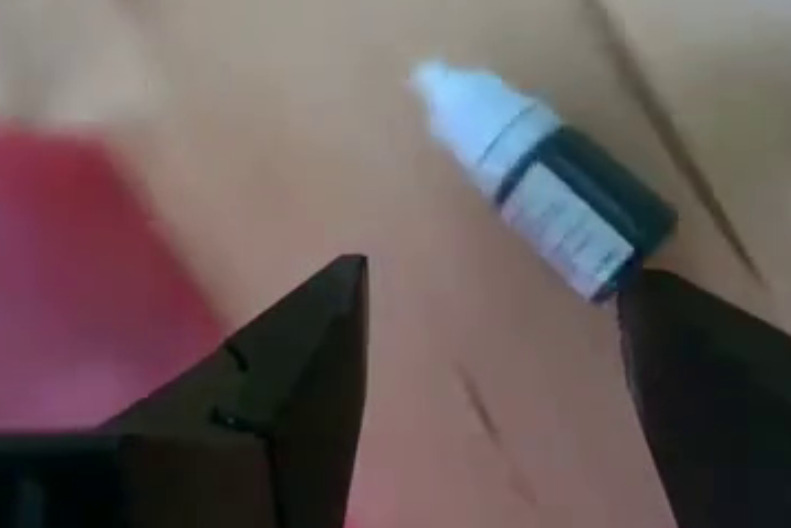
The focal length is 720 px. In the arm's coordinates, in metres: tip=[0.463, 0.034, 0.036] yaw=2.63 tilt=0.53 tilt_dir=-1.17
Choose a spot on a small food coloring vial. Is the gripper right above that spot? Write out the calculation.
Small food coloring vial: pixel (546, 182)
Where the gripper would land: (539, 270)
Offset right in the picture: about 0.007 m
Offset up in the picture: about 0.016 m
Picture right, in the arm's axes = (cos(yaw), sin(yaw)) = (cos(2.63), sin(2.63)) = (-0.872, 0.490)
Picture up, in the arm's axes = (-sin(yaw), cos(yaw)) = (-0.490, -0.872)
Move = offset right * picture right + offset up * picture up = 0.007 * (-0.872, 0.490) + 0.016 * (-0.490, -0.872) = (-0.014, -0.011) m
New position = tip + move = (0.463, 0.034) + (-0.014, -0.011) = (0.449, 0.023) m
Length of the move = sqrt((-0.014)^2 + (-0.011)^2) = 0.018 m
Lined up (within 0.02 m)? 0.018 < 0.02, so yes
